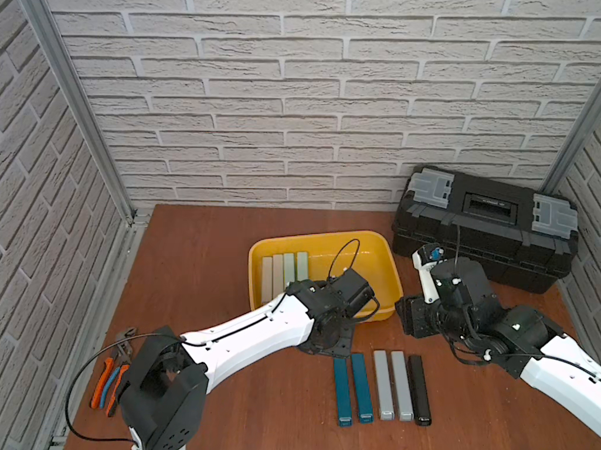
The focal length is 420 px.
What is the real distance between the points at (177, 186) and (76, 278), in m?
0.36
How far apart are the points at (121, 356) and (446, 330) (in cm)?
69.6
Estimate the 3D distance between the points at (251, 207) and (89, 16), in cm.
58.4
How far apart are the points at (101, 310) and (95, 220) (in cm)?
23.6
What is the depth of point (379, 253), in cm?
109.5
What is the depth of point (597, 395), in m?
0.46
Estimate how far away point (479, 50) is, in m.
0.91
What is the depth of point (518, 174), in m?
1.16
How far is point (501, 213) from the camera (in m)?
0.99
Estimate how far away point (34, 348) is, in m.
0.86
